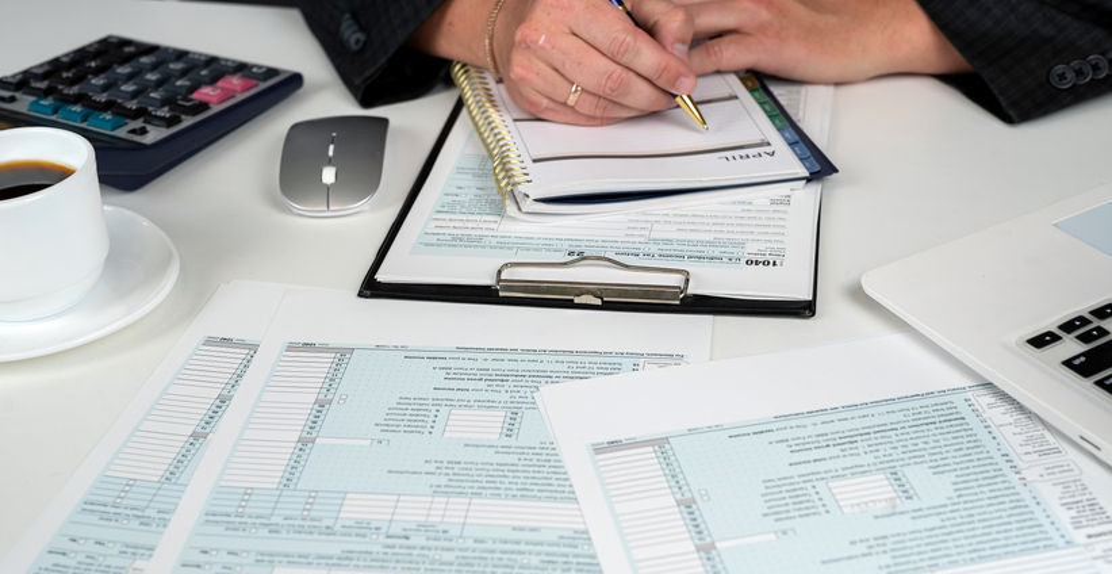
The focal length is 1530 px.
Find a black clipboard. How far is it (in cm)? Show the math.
Location: (586, 289)
Endpoints: (371, 264), (817, 280)
Apparent size = √((817 - 371)² + (280 - 264)²) = 446 px
True size ≈ 22.1 cm
Depth = focal length · true size / apparent size = 1530 · 22.1 / 446 = 75.8 cm
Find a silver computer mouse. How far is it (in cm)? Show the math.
Location: (332, 164)
Endpoints: (284, 199), (388, 122)
Apparent size = √((388 - 284)² + (199 - 122)²) = 129 px
True size ≈ 7.2 cm
Depth = focal length · true size / apparent size = 1530 · 7.2 / 129 = 85.4 cm
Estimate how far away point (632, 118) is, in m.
0.89
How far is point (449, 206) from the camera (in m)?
0.83
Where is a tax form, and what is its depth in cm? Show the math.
Location: (640, 237)
Endpoints: (397, 237), (815, 221)
Apparent size = √((815 - 397)² + (237 - 221)²) = 418 px
True size ≈ 21.8 cm
Depth = focal length · true size / apparent size = 1530 · 21.8 / 418 = 79.8 cm
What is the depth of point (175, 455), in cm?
68.4
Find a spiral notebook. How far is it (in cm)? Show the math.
Location: (641, 149)
Endpoints: (487, 149), (820, 152)
Apparent size = √((820 - 487)² + (152 - 149)²) = 333 px
True size ≈ 18.3 cm
Depth = focal length · true size / apparent size = 1530 · 18.3 / 333 = 84.1 cm
